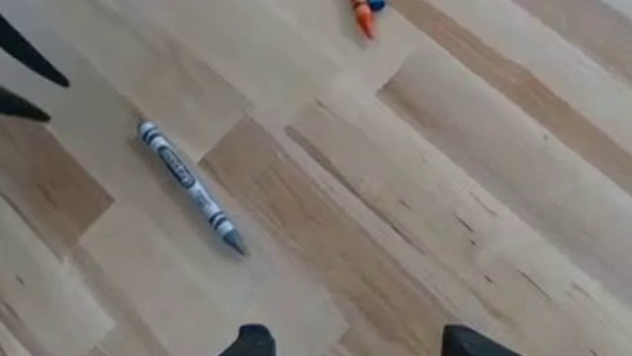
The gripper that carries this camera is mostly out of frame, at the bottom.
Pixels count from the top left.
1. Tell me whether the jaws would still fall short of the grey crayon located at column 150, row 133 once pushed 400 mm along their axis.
no
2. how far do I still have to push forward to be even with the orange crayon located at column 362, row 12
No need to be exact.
~251 mm
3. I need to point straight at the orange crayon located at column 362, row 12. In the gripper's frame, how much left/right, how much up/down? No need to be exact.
right: 17 mm and up: 61 mm
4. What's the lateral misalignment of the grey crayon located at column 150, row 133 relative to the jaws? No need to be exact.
left: 96 mm
